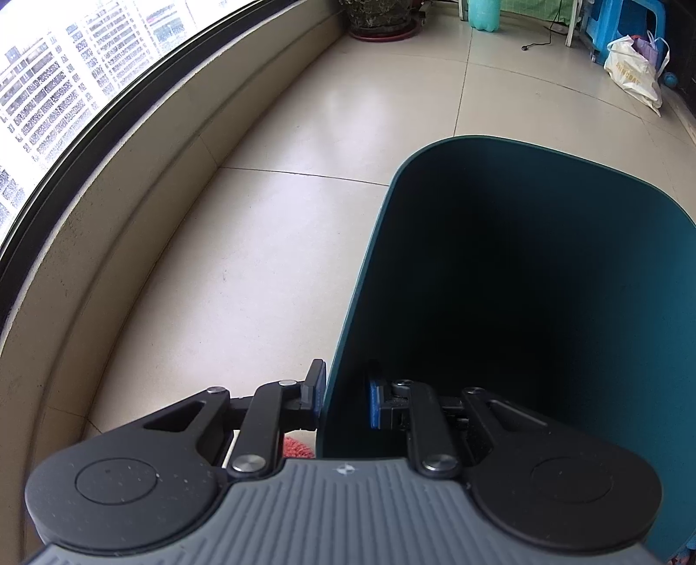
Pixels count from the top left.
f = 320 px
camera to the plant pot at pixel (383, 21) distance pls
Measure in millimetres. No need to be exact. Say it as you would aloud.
Seven hundred seventy-four millimetres.
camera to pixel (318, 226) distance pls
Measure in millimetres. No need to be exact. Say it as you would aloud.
Five hundred one millimetres.
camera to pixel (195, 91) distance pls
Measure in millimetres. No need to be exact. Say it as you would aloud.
Four hundred ninety-eight millimetres.
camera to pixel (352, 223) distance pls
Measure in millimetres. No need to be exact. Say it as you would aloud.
Four hundred ninety-three millimetres.
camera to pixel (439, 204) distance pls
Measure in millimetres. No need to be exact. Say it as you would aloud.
One hundred ninety-three millimetres.
